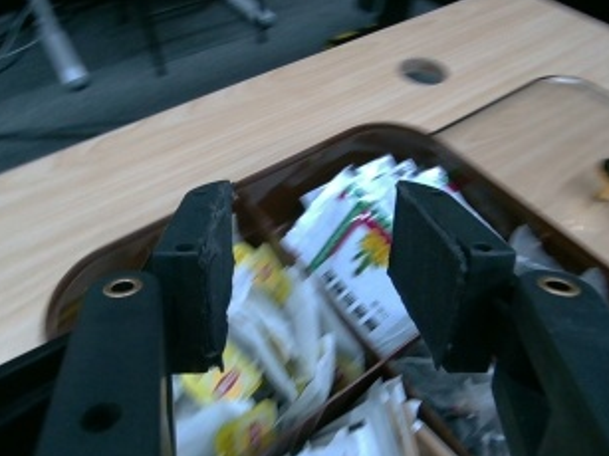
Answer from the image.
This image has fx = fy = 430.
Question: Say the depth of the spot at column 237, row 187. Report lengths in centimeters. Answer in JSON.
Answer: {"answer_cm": 25.4}

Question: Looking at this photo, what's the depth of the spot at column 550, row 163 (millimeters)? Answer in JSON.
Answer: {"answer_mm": 367}

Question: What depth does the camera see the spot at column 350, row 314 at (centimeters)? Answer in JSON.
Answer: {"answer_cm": 24.4}

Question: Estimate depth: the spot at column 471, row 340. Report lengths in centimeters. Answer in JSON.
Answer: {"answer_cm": 8.3}

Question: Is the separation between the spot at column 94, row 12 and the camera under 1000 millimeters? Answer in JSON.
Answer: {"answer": false}

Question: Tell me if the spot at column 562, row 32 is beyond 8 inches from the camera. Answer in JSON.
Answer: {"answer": true}

